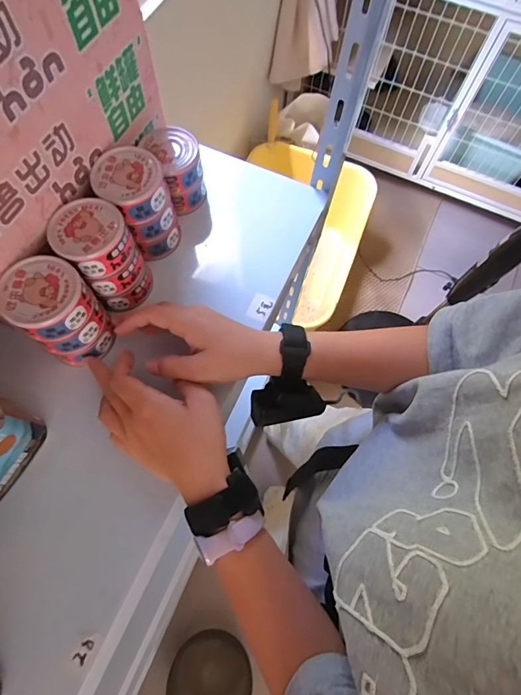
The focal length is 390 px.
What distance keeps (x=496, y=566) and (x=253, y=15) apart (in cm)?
145.1

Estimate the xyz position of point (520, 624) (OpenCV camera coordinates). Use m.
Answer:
(0.107, 0.114, 0.160)

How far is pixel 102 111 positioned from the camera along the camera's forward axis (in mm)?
344

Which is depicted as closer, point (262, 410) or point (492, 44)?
point (262, 410)

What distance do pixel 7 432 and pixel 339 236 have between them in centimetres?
133.9

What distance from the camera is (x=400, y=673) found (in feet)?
0.605

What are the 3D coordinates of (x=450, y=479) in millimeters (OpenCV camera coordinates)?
(133, 93, 273)

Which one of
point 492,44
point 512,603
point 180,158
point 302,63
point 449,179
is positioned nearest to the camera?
point 512,603

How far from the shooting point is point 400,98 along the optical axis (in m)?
1.392

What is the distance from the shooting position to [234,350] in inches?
13.36

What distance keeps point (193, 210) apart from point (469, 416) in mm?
357

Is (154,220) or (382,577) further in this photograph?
(154,220)

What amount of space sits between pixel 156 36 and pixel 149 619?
165.9cm

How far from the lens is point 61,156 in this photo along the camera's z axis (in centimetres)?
32.5

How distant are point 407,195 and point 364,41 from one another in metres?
1.475

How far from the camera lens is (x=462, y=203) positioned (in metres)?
1.626

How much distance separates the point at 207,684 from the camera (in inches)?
39.22

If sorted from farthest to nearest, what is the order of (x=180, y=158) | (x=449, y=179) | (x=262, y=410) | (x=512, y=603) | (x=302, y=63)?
(x=449, y=179), (x=302, y=63), (x=180, y=158), (x=262, y=410), (x=512, y=603)

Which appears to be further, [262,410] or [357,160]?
[357,160]

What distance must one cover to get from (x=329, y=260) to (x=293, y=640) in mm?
1327

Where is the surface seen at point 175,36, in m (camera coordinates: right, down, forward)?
(-0.243, -0.889, 1.108)

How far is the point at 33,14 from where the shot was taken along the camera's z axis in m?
0.258

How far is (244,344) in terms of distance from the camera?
0.343m
